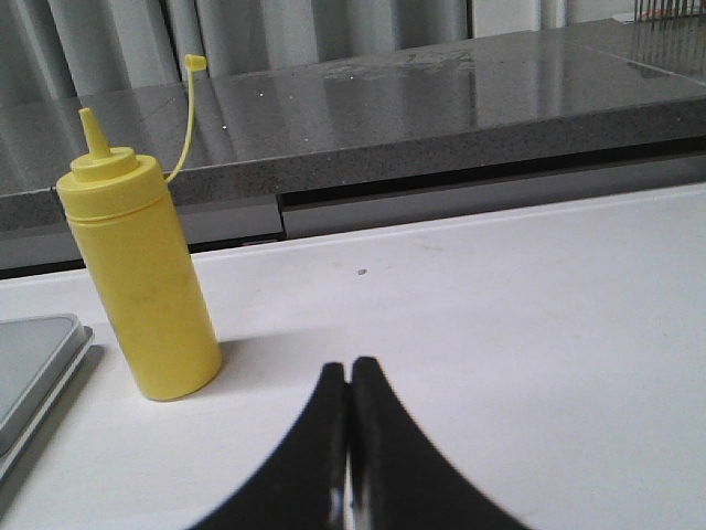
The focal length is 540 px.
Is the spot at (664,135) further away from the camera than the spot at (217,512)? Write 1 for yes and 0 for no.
1
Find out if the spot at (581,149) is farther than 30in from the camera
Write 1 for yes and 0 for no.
0
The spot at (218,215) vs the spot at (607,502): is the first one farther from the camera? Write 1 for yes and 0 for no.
1
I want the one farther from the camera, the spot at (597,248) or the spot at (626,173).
spot at (626,173)
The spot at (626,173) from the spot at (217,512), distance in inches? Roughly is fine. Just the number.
24
